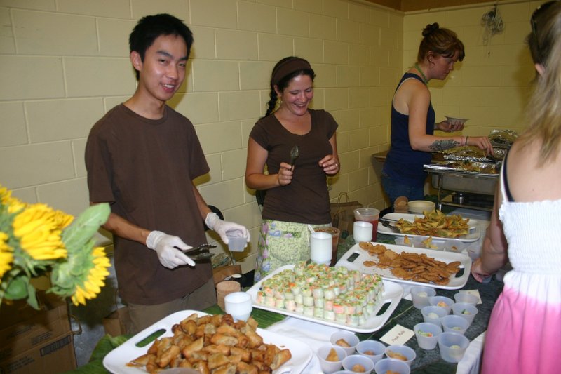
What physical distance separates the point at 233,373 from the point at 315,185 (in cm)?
149

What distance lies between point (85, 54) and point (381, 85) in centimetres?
349

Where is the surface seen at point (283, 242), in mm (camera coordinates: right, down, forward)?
(17, 300, 2330)

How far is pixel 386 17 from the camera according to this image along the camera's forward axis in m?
4.92

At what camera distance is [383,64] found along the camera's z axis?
4.98 m

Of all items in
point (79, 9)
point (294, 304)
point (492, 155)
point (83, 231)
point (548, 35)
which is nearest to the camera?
point (83, 231)

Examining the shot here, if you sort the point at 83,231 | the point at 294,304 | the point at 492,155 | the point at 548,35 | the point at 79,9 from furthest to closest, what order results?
the point at 492,155
the point at 79,9
the point at 294,304
the point at 548,35
the point at 83,231

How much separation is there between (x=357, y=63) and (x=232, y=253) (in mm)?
2466

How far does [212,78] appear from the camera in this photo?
9.95 ft

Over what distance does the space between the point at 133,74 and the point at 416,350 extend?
2158 millimetres

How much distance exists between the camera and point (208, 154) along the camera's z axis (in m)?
3.07

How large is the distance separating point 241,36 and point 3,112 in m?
1.71

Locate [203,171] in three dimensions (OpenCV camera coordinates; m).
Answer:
(-0.37, -0.07, 2.09)

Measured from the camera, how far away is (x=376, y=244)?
77.8 inches

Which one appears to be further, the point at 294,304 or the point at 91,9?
the point at 91,9

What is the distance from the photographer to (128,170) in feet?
5.57

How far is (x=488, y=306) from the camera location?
152cm

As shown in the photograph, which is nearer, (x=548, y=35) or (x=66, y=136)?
(x=548, y=35)

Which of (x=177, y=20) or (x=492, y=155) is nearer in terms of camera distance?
(x=177, y=20)

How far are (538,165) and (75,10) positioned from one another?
2267mm

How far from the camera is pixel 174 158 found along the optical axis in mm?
1857

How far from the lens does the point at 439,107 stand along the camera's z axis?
16.7 feet

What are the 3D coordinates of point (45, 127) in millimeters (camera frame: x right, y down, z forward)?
(-1212, -308, 2221)
